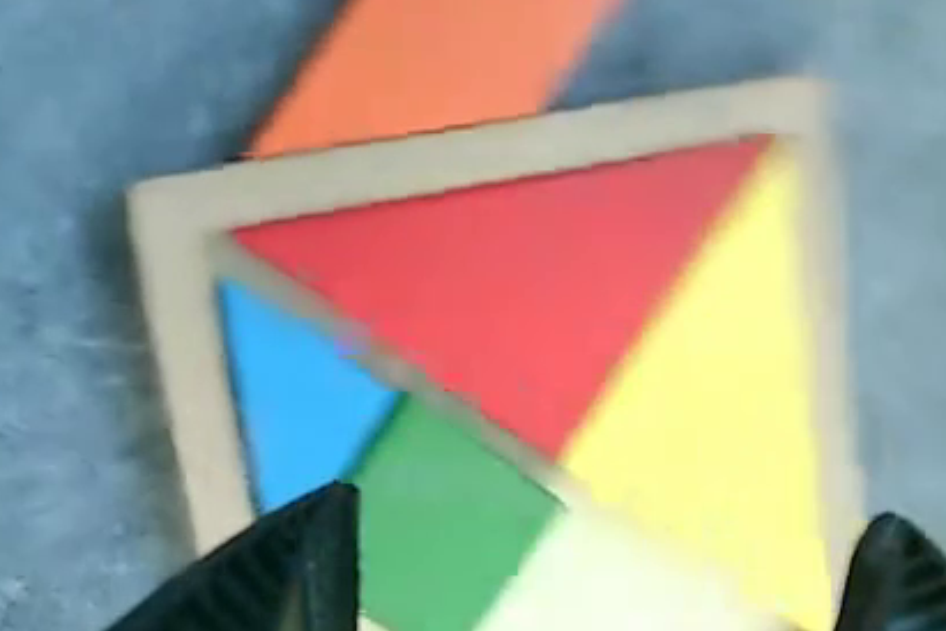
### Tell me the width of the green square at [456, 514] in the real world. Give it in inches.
1.3 in.

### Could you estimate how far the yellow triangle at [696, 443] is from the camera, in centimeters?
18.7 cm.

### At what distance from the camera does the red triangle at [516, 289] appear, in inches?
6.9 in.

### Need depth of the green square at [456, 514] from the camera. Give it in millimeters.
177 mm.

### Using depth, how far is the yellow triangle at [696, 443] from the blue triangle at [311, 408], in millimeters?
70 mm.

